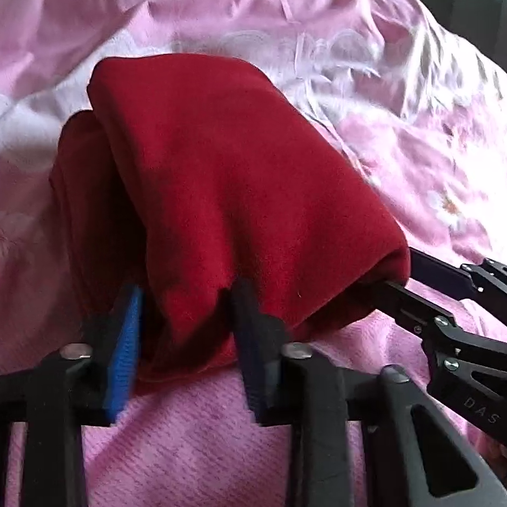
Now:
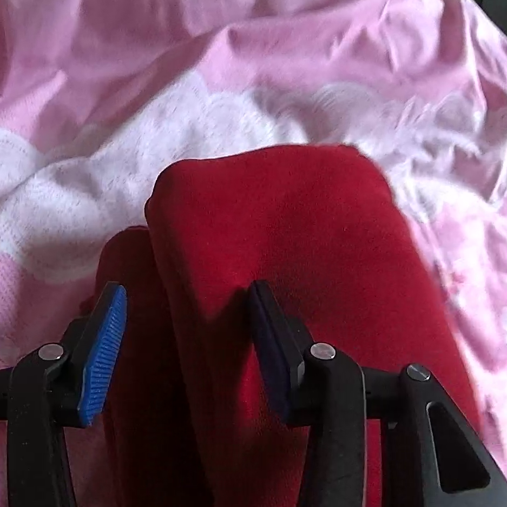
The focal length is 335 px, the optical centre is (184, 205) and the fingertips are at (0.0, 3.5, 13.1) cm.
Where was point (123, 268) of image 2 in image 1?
[77, 137]
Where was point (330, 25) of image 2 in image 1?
out of view
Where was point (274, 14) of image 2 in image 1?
out of view
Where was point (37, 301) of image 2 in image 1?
[19, 180]
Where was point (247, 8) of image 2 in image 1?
out of view
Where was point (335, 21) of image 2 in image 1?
out of view
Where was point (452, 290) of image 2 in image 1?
[363, 172]
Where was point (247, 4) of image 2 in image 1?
out of view
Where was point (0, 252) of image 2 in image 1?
out of view
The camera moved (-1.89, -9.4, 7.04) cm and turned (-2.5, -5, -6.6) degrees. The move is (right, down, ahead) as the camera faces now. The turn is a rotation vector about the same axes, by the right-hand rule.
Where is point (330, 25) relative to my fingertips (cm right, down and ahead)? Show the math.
In image 1: out of view, so can't triangulate
Depth by eye ≈ 23.6 cm
Right of the camera ≈ 12.5 cm
Down from the camera ≈ -15.4 cm
From the fingertips = (right, down, depth) − fingertips = (12.5, -15.4, 23.6) − (0.0, 3.5, 13.1) = (12.5, -18.9, 10.5) cm
Between the fingers? no
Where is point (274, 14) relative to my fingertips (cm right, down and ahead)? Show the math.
In image 1: out of view, so can't triangulate
Depth by eye ≈ 24.6 cm
Right of the camera ≈ 7.8 cm
Down from the camera ≈ -16.4 cm
From the fingertips = (right, down, depth) − fingertips = (7.8, -16.4, 24.6) − (0.0, 3.5, 13.1) = (7.8, -19.9, 11.5) cm
Between the fingers? no
